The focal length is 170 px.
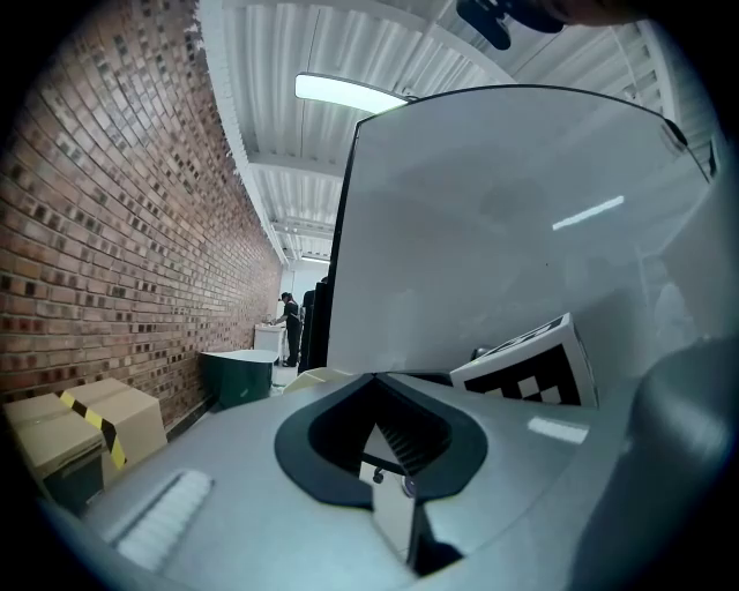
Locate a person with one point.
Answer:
(291,322)

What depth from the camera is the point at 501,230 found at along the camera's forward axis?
22.0 centimetres

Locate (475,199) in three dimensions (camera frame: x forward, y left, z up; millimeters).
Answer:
(247, -176, 161)

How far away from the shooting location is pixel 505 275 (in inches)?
8.29

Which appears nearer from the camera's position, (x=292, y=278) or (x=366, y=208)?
(x=366, y=208)

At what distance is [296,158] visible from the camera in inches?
68.03

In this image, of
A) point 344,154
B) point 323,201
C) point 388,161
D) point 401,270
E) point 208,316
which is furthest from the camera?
point 323,201

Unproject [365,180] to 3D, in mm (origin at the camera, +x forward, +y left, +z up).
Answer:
(376, 13, 275)

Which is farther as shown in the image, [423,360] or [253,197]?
[253,197]

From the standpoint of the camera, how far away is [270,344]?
2663 mm

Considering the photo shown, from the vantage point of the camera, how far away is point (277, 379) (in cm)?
237.9

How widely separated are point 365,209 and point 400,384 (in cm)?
35.7

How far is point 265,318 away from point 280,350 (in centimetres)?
90.1

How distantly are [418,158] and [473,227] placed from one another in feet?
0.695

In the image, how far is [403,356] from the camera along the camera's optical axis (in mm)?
261

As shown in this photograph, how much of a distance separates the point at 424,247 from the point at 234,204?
2.193m

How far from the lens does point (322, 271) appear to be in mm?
3869

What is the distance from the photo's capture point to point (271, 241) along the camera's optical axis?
119.80 inches
